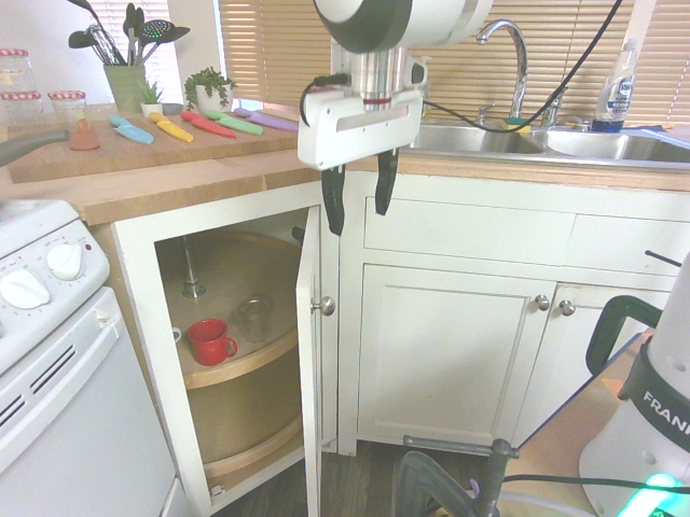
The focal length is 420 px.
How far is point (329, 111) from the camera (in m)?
0.442
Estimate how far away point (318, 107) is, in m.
0.436
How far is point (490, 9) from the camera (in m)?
0.386
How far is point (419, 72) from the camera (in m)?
0.510
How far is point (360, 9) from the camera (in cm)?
31.3
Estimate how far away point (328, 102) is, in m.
0.438
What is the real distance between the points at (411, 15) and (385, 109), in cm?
18.5
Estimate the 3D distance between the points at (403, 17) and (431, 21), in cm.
3.8
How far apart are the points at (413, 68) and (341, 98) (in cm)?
10.9
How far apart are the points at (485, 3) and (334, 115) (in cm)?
17.4
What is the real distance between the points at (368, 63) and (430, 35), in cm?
9.2
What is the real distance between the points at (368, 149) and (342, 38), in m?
0.176
